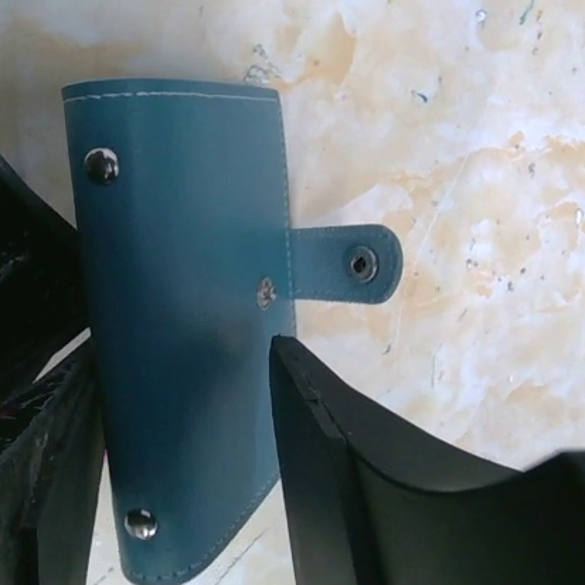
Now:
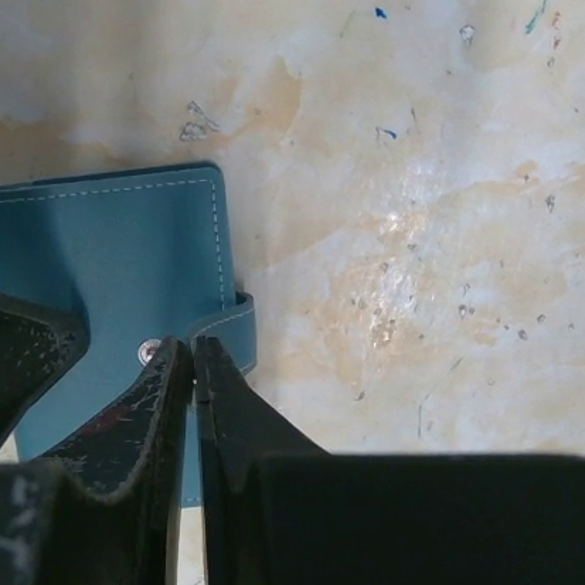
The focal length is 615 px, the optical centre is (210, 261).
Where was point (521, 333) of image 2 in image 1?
[509, 285]
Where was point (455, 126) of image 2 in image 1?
[470, 96]
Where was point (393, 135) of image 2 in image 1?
[424, 98]
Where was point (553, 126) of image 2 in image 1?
[535, 105]
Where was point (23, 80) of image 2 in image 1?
out of view
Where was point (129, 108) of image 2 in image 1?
[196, 43]
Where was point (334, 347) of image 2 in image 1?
hidden
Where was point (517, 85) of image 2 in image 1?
[513, 67]
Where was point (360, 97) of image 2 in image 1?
[401, 60]
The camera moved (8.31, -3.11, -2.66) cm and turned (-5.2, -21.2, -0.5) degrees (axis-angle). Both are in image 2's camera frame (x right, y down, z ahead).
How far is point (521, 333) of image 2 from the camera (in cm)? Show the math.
In image 1: (509, 285)
Lens distortion: small
Without the rotation = (509, 285) rotated by (5.2, 21.2, 0.5) degrees = (873, 232)
Disparity in x = 873 - 521 = 352 px
Pixels from centre = 873 - 210 = 663 px
Depth = (focal length · move right - pixels from centre · move ahead) / disparity = (615 · 8.31 - 663 · (-2.66)) / 352 = (5110.65 - (-1763.58)) / 352 = 6874.23 / 352 = 19.5 cm
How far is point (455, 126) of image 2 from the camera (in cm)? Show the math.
In image 1: (470, 96)
Lens distortion: small
Without the rotation = (470, 96) rotated by (5.2, 21.2, 0.5) degrees = (827, -20)
Disparity in x = 827 - 455 = 372 px
Pixels from centre = 827 - 210 = 617 px
Depth = (focal length · move right - pixels from centre · move ahead) / disparity = (615 · 8.31 - 617 · (-2.66)) / 372 = (5110.65 - (-1641.22)) / 372 = 6751.87 / 372 = 18.2 cm
